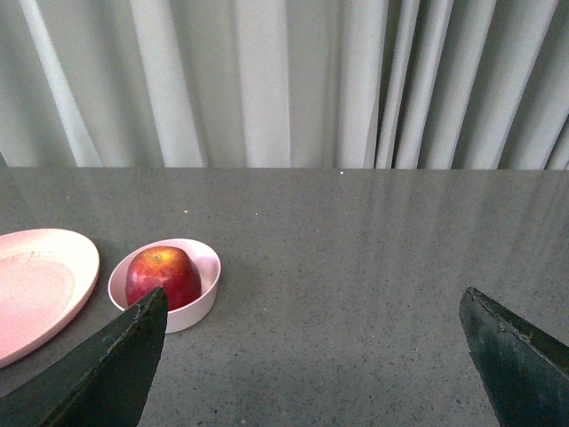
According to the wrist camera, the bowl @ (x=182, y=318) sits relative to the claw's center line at 20 cm down.
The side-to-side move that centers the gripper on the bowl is 11 cm left.
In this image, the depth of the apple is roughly 36 cm.
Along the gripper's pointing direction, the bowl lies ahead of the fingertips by 19 cm.
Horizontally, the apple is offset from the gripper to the left.
